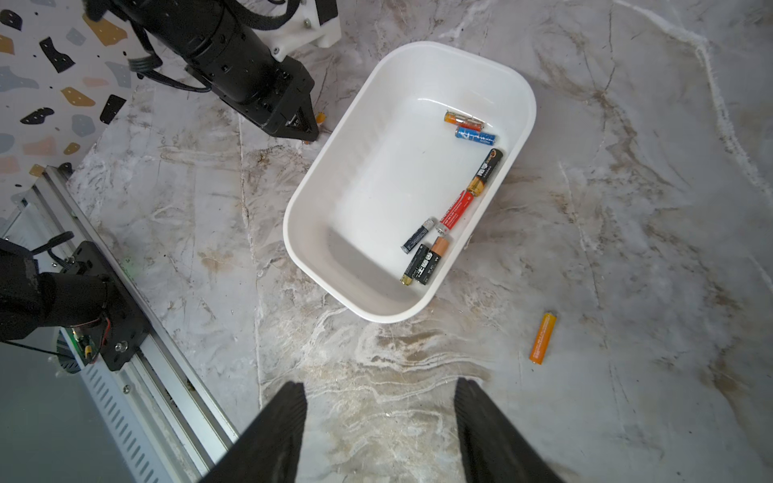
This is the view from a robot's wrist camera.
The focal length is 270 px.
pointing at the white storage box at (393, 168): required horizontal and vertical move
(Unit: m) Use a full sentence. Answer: Aiming the tool tip at the white storage box at (393, 168) without moving forward requires 0.012 m to the right and 0.015 m up.
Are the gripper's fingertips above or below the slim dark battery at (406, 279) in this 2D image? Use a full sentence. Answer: The gripper's fingertips appear below the slim dark battery at (406, 279) in the 2D image.
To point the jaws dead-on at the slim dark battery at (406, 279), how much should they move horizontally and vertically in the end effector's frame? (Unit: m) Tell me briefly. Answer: It's 0.024 m to the right and 0.071 m down.
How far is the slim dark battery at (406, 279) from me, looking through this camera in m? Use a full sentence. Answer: Along the camera's viewing axis, the slim dark battery at (406, 279) is 0.280 m out.
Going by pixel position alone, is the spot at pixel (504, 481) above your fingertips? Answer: No.
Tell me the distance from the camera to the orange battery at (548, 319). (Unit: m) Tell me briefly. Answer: The orange battery at (548, 319) sits 0.242 m from the camera.
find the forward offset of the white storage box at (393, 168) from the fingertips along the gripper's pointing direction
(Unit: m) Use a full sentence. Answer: Only counting the approach direction, the white storage box at (393, 168) is forward of the fingertip plane by 0.259 m.
